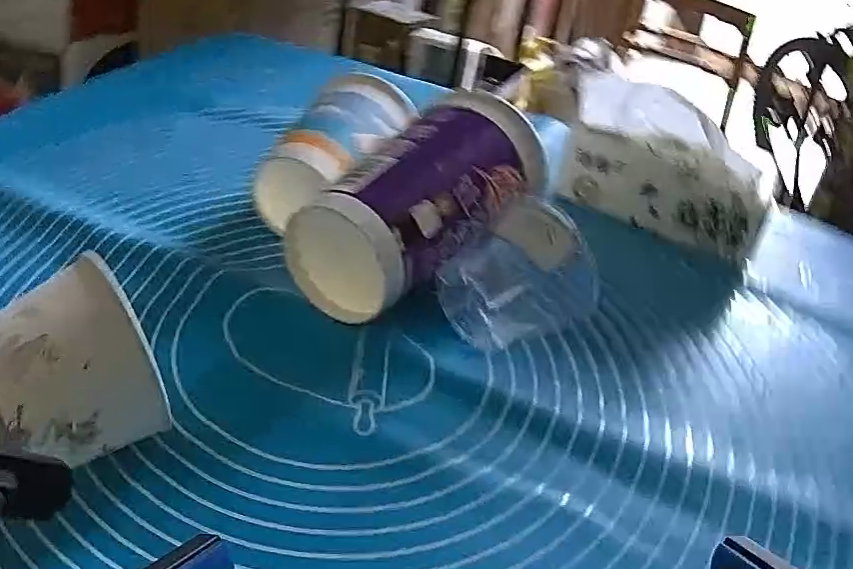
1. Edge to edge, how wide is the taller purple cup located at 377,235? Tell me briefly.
It's about 5.5cm across.
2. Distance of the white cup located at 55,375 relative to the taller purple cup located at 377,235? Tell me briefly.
It comes to 13.2cm.
